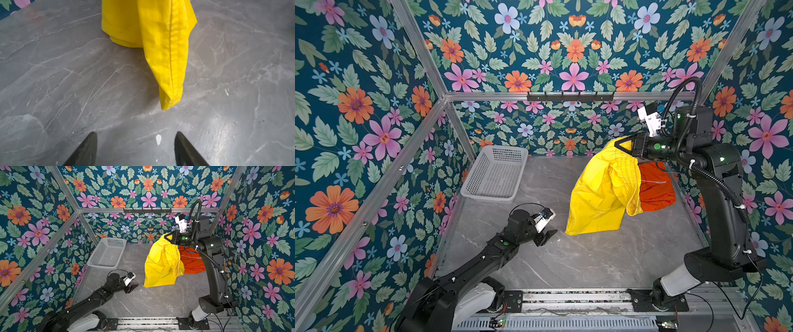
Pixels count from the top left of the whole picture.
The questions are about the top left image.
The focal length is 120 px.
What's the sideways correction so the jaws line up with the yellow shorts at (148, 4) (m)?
0.014 metres to the right

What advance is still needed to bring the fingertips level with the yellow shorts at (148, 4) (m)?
0.077 metres

